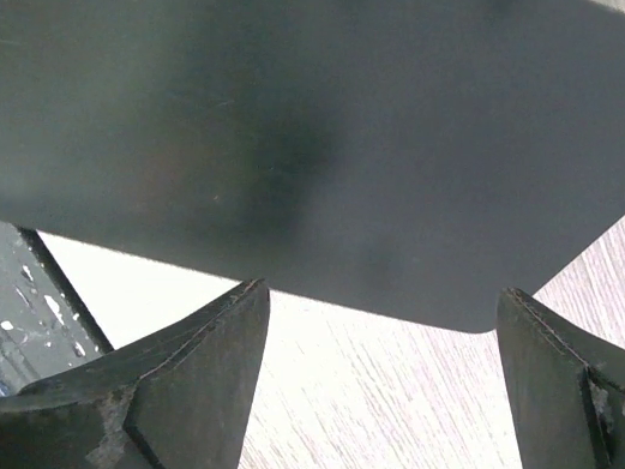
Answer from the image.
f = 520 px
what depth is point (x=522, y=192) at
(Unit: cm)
Roughly 19.6 centimetres.
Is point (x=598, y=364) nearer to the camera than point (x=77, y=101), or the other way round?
The closer one is point (x=598, y=364).
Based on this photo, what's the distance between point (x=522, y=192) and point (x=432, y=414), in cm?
Close to 19.9 centimetres.
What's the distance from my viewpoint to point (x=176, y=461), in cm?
9.1 centimetres.
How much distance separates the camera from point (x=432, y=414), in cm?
The camera is 34.0 centimetres from point (x=432, y=414).
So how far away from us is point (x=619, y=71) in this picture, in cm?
About 15.5 centimetres.
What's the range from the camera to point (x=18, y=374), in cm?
It's 33.4 centimetres away.
